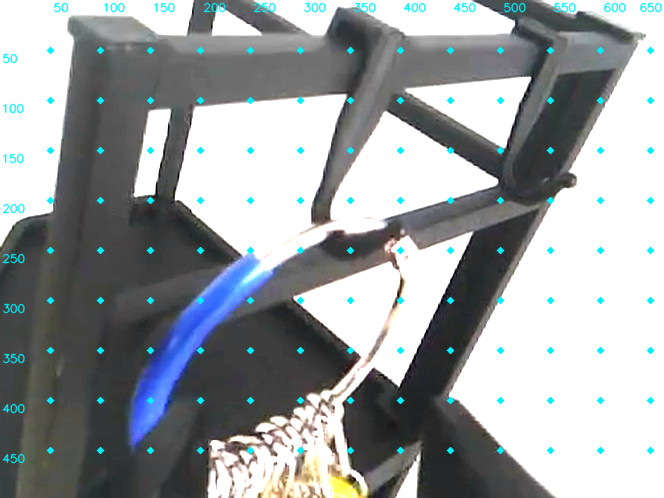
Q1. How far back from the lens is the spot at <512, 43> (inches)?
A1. 8.3 inches.

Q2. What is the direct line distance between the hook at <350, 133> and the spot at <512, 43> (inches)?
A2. 2.8 inches.

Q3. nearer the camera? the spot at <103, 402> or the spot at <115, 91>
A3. The spot at <115, 91>.

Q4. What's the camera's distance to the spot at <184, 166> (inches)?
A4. 20.6 inches.

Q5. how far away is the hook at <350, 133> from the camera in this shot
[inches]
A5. 6.6 inches.

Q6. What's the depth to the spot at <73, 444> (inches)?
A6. 6.6 inches.

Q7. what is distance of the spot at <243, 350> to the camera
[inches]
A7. 15.7 inches.

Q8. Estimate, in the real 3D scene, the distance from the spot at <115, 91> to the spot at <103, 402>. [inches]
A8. 3.0 inches.

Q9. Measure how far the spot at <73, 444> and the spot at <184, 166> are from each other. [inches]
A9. 14.7 inches.

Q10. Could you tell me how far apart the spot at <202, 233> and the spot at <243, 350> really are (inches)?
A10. 4.0 inches.

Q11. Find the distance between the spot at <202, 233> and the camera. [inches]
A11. 18.5 inches.

